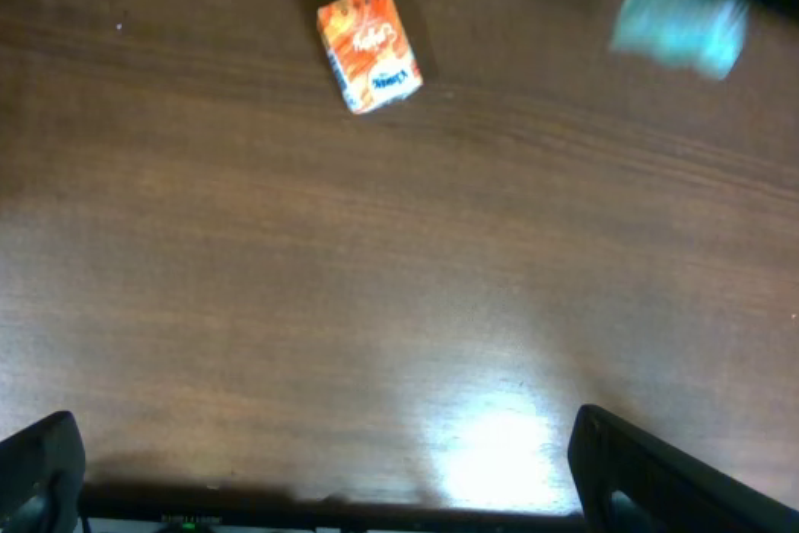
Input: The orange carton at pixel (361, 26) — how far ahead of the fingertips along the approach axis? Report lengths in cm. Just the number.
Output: 30.5
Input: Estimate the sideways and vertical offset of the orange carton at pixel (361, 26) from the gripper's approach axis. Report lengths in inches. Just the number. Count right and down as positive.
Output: [0.9, -2.7]
